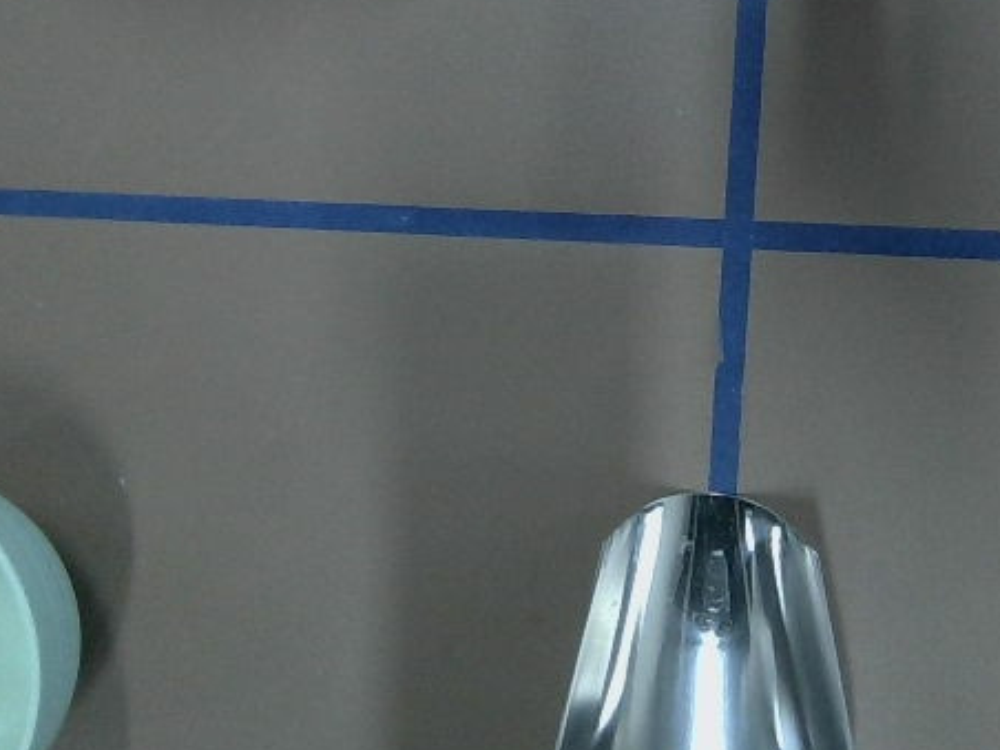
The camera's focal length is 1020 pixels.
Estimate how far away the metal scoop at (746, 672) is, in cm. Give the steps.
Actual size ≈ 8.7 cm
Edge pixels: (576, 672), (839, 672)
Size in the image = 839 - 576 = 263 px
Distance = focal length × actual size / size in the image = 1020 × 8.7 / 263 = 33.7 cm
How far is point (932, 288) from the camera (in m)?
0.35
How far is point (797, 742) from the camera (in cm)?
32.7
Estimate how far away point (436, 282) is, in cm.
36.8
